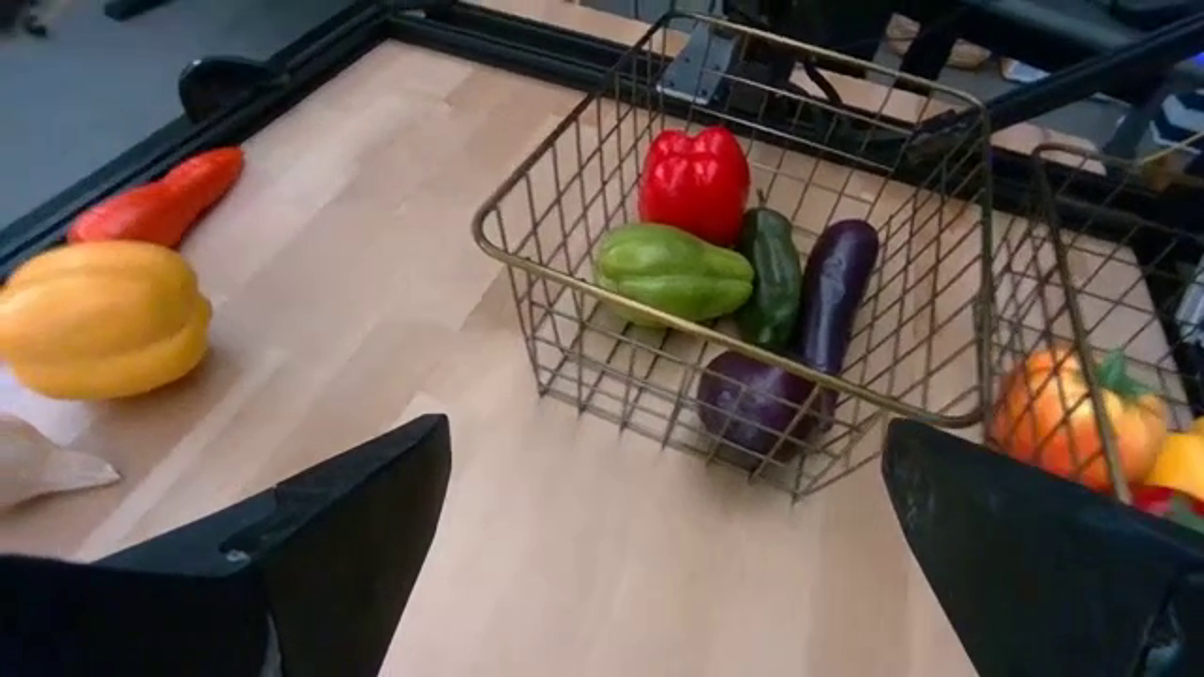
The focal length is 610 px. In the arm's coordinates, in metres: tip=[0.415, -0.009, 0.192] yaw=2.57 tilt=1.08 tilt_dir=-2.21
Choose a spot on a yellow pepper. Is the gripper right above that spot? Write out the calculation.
Yellow pepper: pixel (104, 320)
Spot straight below the gripper: below the image
Offset right in the image ≈ -0.230 m
Offset up in the image ≈ 0.137 m
Image right, in the arm's axes = (cos(yaw), sin(yaw)) = (cos(2.57), sin(2.57)) = (-0.841, 0.541)
Image up, in the arm's axes = (-sin(yaw), cos(yaw)) = (-0.541, -0.841)
Move = offset right · image right + offset up · image up = -0.230 · (-0.841, 0.541) + 0.137 · (-0.541, -0.841) = (0.119, -0.240) m
New position = tip + move = (0.415, -0.009) + (0.119, -0.240) = (0.534, -0.249) m
Distance to move = √(0.119² + (-0.240)²) = 0.268 m
Lined up (within 0.02 m)? 0.268 ≥ 0.02, so no
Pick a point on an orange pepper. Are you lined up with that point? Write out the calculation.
Orange pepper: pixel (160, 200)
Spot straight below the gripper: below the image
Offset right in the image ≈ -0.273 m
Offset up in the image ≈ 0.261 m
Image right, in the arm's axes = (cos(yaw), sin(yaw)) = (cos(2.57), sin(2.57)) = (-0.841, 0.541)
Image up, in the arm's axes = (-sin(yaw), cos(yaw)) = (-0.541, -0.841)
Move = offset right · image right + offset up · image up = -0.273 · (-0.841, 0.541) + 0.261 · (-0.541, -0.841) = (0.088, -0.367) m
New position = tip + move = (0.415, -0.009) + (0.088, -0.367) = (0.503, -0.376) m
Distance to move = √(0.088² + (-0.367)²) = 0.377 m
Lined up (within 0.02 m)? 0.377 ≥ 0.02, so no
